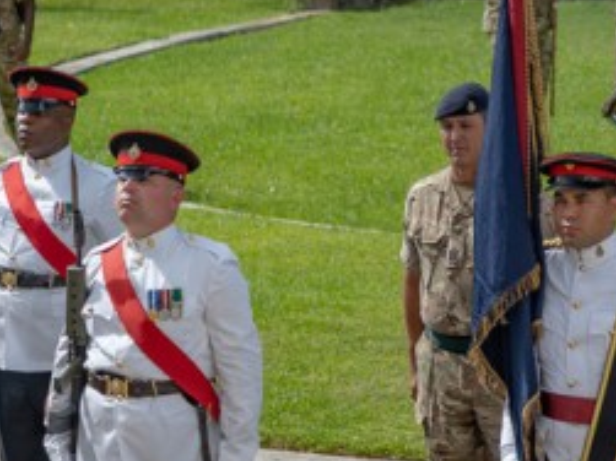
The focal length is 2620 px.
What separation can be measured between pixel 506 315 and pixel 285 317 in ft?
23.0

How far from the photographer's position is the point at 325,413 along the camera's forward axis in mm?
12819

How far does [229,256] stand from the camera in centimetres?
843

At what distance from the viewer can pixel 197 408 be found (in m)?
8.32

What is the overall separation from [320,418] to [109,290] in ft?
14.6

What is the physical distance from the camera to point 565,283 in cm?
786

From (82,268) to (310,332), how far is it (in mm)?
5924

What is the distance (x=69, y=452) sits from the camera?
8.58 m

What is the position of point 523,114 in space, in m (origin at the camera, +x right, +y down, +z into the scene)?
(0.65, -0.35, 7.90)

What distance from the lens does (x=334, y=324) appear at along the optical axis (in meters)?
14.6

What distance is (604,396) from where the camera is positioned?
7748 millimetres

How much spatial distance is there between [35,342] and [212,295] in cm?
183

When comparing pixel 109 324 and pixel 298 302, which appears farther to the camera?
pixel 298 302

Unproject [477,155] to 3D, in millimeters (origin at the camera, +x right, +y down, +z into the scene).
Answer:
(597, -264, 9232)

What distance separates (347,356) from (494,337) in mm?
5959

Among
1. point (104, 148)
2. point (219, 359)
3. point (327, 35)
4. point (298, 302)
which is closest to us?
point (219, 359)

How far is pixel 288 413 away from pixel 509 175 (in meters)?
5.18

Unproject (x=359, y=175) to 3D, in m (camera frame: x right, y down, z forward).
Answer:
(0.38, -0.40, 19.18)

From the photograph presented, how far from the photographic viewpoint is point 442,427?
9.48 m

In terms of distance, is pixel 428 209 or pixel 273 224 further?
pixel 273 224

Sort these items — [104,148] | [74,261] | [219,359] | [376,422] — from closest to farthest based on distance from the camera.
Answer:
1. [219,359]
2. [74,261]
3. [376,422]
4. [104,148]

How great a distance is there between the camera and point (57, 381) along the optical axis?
28.2 feet

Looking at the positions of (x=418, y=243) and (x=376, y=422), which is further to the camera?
(x=376, y=422)
